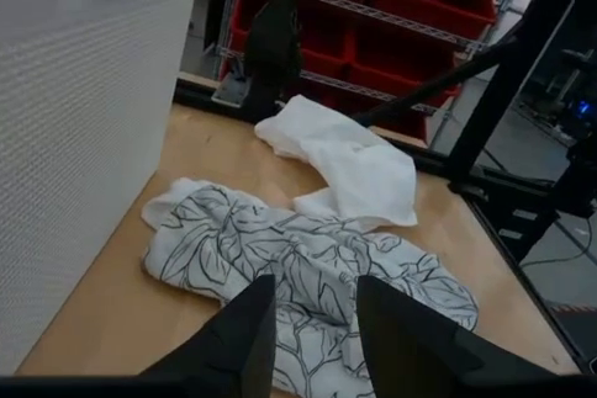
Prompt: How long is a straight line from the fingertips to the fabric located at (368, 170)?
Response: 0.413 m

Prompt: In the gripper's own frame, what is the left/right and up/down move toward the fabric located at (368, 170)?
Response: 0.097 m to the right and 0.051 m down

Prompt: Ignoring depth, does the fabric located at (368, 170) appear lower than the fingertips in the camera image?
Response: no

